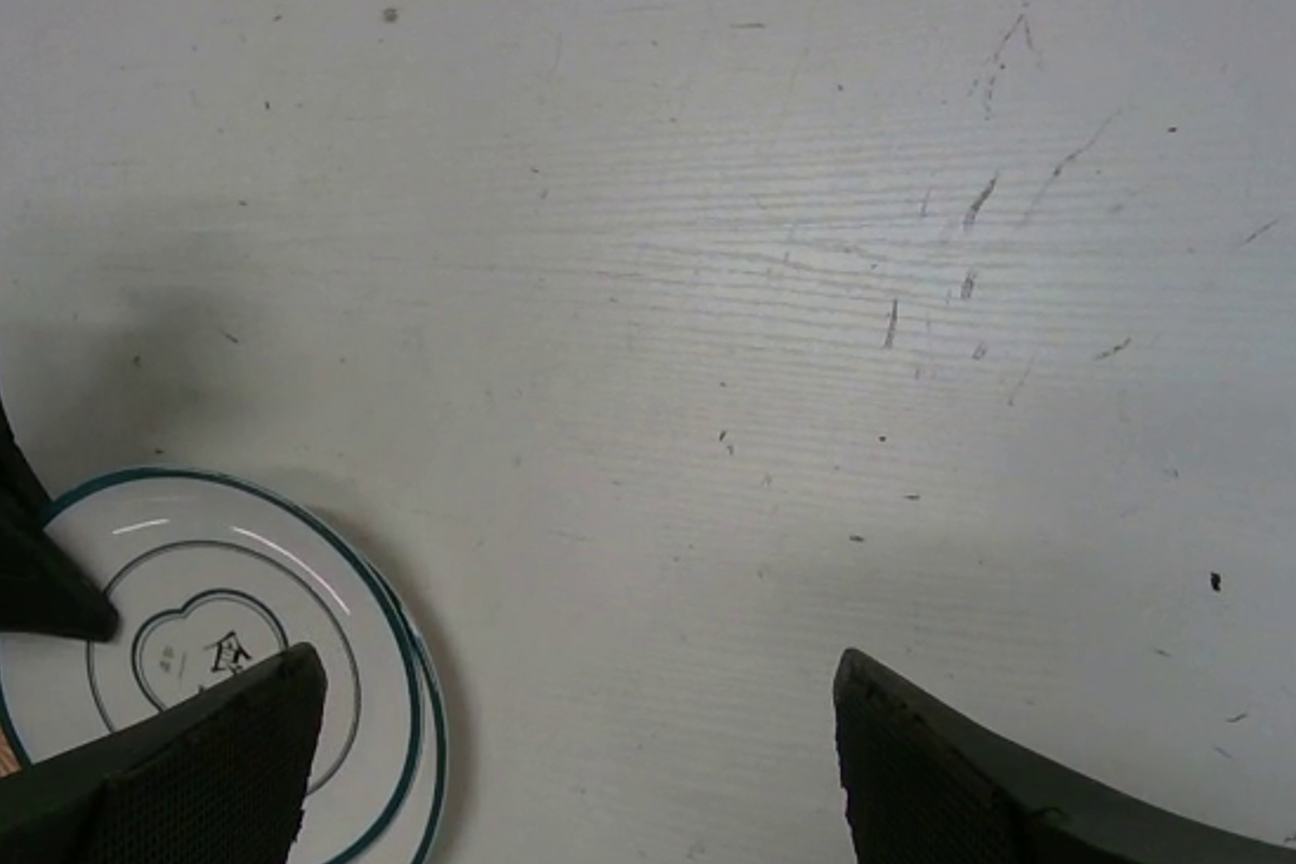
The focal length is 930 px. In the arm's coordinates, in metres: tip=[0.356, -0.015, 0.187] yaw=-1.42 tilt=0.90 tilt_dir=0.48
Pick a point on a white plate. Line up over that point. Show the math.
White plate: at (218, 574)
Where the gripper would land: (797, 593)
Error right in the picture ≈ -0.234 m
Error up in the picture ≈ 0.001 m
Picture right, in the arm's axes = (cos(yaw), sin(yaw)) = (cos(-1.42), sin(-1.42)) = (0.150, -0.989)
Picture up, in the arm's axes = (-sin(yaw), cos(yaw)) = (0.989, 0.150)
Move = error right × picture right + error up × picture up = -0.234 × (0.150, -0.989) + 0.001 × (0.989, 0.150) = (-0.034, 0.232) m
Target = tip + move = (0.356, -0.015) + (-0.034, 0.232) = (0.322, 0.217) m
Length of the move = √((-0.034)² + 0.232²) = 0.234 m
Lined up to begin with (within 0.02 m)? 0.234 ≥ 0.02, so no
